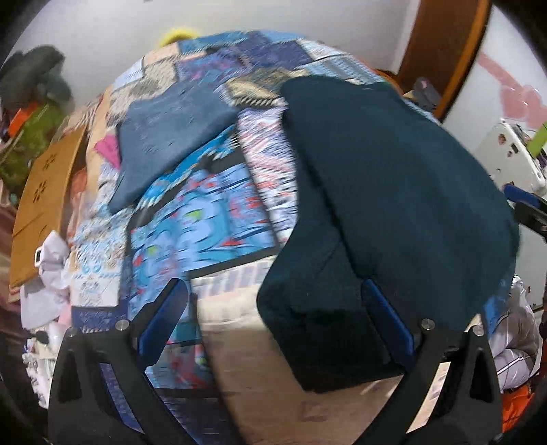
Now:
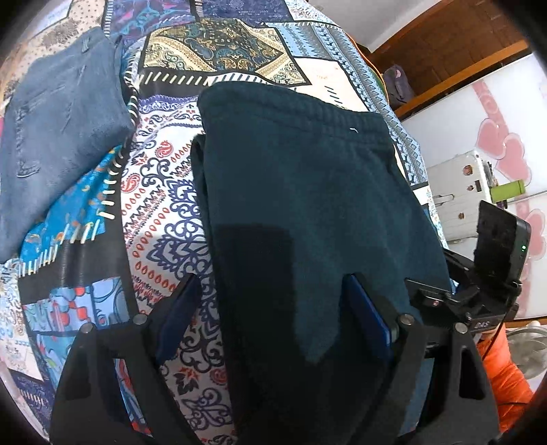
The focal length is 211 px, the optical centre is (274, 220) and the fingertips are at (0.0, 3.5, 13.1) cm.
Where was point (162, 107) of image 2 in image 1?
[252, 114]
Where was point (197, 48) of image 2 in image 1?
[262, 85]
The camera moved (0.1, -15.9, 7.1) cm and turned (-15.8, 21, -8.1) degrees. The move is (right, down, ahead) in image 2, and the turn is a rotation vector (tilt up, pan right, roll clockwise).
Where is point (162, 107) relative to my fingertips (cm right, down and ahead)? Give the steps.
Same point in image 1: (252, 114)
Lens distortion: noticeable, but triangulation still works here
With the camera's turn undone = (252, 114) rotated by (15.8, -21, 8.1) degrees = (178, -3)
Parallax in y = -3 - 107 = -110 px
Pixels from centre = -3 - 220 = -223 px
Depth = (focal length * move down - pixels from centre * move ahead) / parallax = (211 * (-15.9) - (-223) * 7.1) / (-110) = (-3354.9 - (-1583.3)) / (-110) = -1771.6 / (-110) = 16.1 cm
Right of the camera ~ -10.8 cm
Down from the camera ~ -10.9 cm
From the fingertips = (right, down, depth) - fingertips = (-10.8, -10.9, 16.1) - (0.0, 3.5, 13.1) = (-10.8, -14.4, 3.0) cm
Is that point where the fingertips would close? no
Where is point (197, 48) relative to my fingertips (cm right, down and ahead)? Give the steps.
Same point in image 1: (262, 85)
Lens distortion: too large to triangulate
Estimated depth ~ 18.1 cm
Right of the camera ~ -9.6 cm
Down from the camera ~ -21.2 cm
From the fingertips = (right, down, depth) - fingertips = (-9.6, -21.2, 18.1) - (0.0, 3.5, 13.1) = (-9.6, -24.7, 5.0) cm
Is that point where the fingertips would close? no
